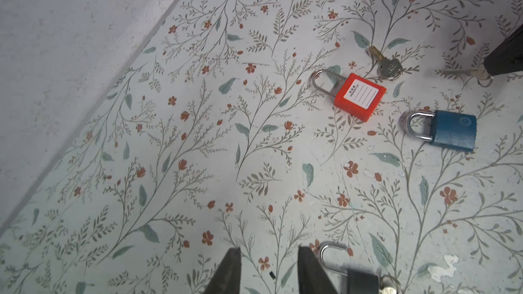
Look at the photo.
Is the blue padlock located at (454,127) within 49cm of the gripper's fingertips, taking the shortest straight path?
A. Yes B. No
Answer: A.
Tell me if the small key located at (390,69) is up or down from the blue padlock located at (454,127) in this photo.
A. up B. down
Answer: A.
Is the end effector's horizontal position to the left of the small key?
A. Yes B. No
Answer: A.
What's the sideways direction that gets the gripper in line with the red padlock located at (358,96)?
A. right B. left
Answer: A.
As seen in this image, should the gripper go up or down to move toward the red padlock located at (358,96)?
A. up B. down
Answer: A.
